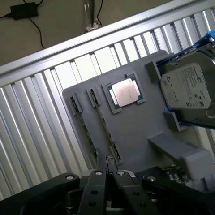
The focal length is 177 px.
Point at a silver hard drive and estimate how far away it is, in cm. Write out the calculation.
Pixel: (196, 89)
Endpoints: (187, 53), (214, 127)
Span in the image = sqrt((214 - 187)**2 + (127 - 53)**2) = 79 px
Real span ~ 9.8 cm
Distance = focal length * real span / span in the image = 177 * 9.8 / 79 = 22.0 cm
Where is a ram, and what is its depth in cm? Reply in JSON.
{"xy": [103, 125], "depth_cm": 32.6}
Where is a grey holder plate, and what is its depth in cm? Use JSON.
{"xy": [144, 120], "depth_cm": 32.7}
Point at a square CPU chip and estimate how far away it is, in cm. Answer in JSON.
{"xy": [126, 95], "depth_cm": 31.1}
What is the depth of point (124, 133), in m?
0.327
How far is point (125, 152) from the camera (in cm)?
32.9
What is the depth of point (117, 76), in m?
0.323
